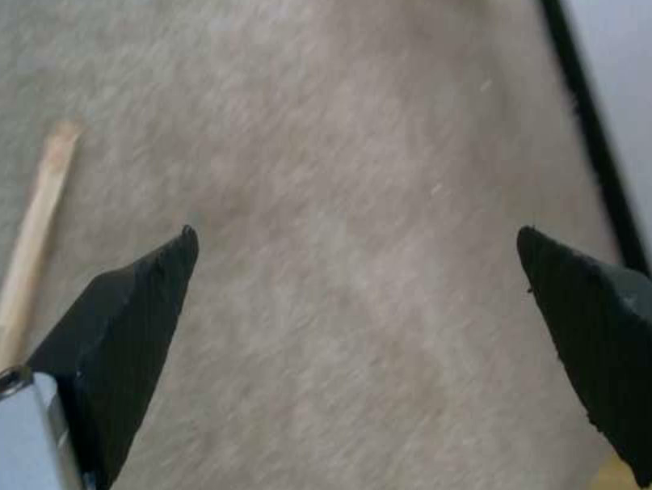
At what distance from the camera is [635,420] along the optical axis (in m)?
0.082

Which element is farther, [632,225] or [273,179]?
[632,225]

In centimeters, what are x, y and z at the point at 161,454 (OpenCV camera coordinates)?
(-10.7, 10.2, 25.5)

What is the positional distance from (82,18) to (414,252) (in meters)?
0.351

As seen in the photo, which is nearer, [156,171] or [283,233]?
[156,171]

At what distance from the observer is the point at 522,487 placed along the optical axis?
0.459 metres

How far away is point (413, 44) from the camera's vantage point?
52.9 centimetres

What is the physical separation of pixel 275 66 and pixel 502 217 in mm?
393

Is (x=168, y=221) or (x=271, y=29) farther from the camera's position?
(x=271, y=29)

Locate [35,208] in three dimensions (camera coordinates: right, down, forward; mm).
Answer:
(-172, -16, 231)

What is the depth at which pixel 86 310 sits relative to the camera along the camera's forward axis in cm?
8.2

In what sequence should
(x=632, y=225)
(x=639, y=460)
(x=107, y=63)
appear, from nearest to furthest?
(x=639, y=460) → (x=107, y=63) → (x=632, y=225)

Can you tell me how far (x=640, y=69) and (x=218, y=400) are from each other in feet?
3.015

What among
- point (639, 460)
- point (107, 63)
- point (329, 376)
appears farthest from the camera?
point (329, 376)

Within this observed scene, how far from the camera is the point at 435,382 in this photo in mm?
423

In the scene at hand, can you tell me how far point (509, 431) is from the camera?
1.545 feet

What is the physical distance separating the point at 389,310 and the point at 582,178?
2.043ft

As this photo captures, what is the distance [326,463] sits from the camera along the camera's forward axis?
32.5cm

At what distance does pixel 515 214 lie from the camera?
604 mm

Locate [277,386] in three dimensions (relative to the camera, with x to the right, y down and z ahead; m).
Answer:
(-0.039, 0.086, 0.317)

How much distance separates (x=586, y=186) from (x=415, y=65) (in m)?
0.507

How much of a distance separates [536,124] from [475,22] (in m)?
0.193

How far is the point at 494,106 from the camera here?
0.636 m
